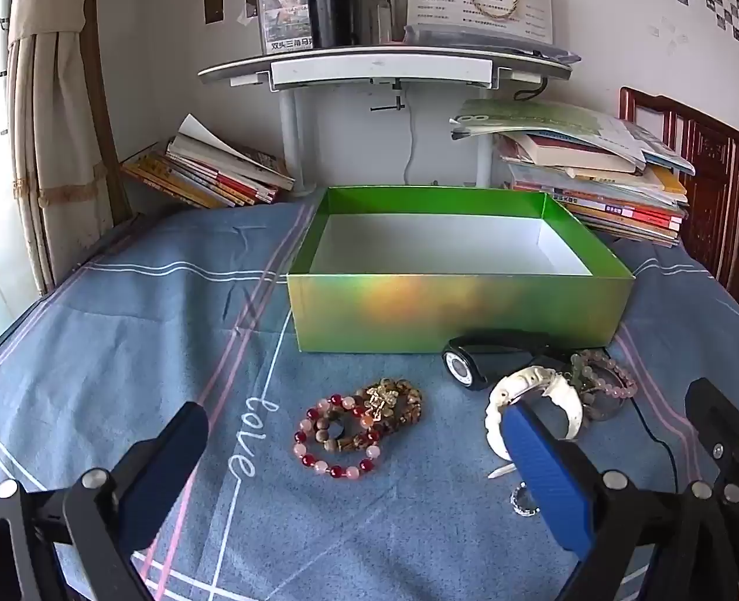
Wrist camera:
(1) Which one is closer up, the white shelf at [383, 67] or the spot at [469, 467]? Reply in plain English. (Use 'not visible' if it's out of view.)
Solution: The spot at [469, 467], by the look of it.
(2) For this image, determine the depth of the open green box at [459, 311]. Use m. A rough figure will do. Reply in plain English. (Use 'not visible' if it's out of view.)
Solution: Roughly 0.25 m.
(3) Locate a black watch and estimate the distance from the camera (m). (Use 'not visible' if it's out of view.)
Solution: [494, 355], 0.28 m
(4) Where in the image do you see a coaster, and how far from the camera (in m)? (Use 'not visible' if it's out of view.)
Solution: not visible
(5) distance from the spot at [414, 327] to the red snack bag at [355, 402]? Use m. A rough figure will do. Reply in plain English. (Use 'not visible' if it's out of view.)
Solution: not visible
